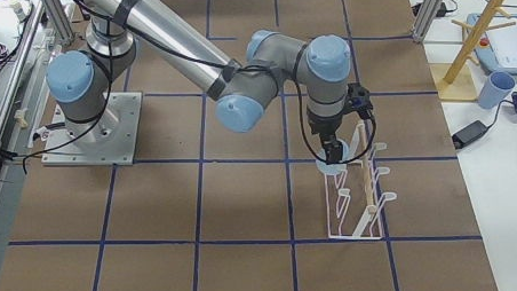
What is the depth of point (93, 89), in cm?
105.9
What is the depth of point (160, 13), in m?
0.700
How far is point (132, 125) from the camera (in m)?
1.224
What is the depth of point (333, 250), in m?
1.044
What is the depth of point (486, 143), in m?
1.292
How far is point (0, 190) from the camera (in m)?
2.050
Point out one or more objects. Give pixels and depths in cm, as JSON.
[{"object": "black power adapter", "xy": [468, 134], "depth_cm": 127.9}, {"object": "wooden mug tree stand", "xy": [458, 80], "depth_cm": 139.7}]
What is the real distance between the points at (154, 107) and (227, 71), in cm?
60.2
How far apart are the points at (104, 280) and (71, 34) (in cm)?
84.4
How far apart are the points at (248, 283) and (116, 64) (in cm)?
65.1
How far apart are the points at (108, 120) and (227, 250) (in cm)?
48.7
